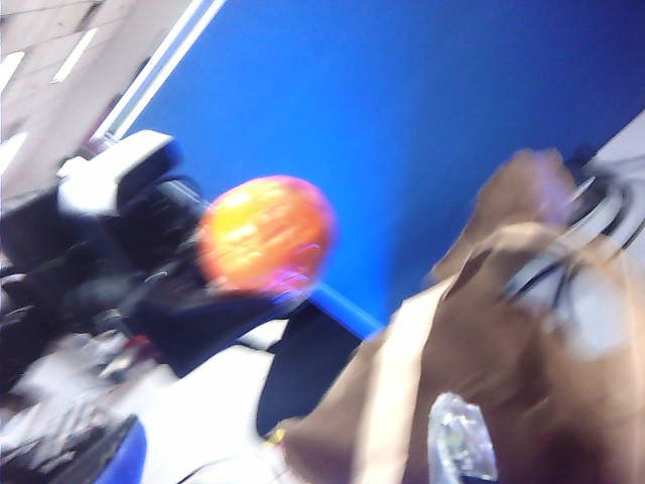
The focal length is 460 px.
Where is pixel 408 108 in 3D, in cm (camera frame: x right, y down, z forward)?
(9.1, -14.9, 51.9)

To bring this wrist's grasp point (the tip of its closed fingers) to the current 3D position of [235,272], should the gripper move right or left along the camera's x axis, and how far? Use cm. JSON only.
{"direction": "left", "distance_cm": 4.3}

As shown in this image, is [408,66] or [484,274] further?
[408,66]

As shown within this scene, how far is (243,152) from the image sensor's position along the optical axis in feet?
1.678

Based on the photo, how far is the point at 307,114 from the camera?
0.503 m

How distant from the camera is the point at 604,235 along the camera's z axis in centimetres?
50.1

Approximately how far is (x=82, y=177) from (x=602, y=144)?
594 millimetres

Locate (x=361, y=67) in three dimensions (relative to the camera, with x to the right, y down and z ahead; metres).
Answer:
(0.035, -0.184, 0.489)

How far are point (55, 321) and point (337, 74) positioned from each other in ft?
1.150

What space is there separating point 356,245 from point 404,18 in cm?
26.8

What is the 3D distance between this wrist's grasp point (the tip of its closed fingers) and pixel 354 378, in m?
0.118

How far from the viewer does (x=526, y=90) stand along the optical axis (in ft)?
1.749

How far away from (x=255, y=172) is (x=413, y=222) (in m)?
0.213

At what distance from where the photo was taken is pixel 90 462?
8.5 cm

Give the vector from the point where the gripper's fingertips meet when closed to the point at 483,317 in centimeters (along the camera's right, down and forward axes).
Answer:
(7.2, -0.6, 9.0)

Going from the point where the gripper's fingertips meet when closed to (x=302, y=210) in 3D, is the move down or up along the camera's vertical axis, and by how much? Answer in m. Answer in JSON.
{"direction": "up", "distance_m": 0.054}

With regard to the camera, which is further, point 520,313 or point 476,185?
point 476,185

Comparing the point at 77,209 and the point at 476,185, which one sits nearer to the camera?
the point at 77,209

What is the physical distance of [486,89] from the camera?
525 millimetres

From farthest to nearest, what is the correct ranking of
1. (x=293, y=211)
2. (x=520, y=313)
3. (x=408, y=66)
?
(x=408, y=66), (x=293, y=211), (x=520, y=313)

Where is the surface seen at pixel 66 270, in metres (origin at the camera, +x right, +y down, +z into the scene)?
(-0.164, 0.019, 0.287)

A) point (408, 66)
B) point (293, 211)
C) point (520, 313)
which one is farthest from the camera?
point (408, 66)

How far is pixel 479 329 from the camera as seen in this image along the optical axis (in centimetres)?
18.5

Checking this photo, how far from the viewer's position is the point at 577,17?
1.655 ft

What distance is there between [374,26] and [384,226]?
0.766 ft

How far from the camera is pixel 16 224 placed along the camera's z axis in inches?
10.75

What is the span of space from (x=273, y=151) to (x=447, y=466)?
46.1 cm
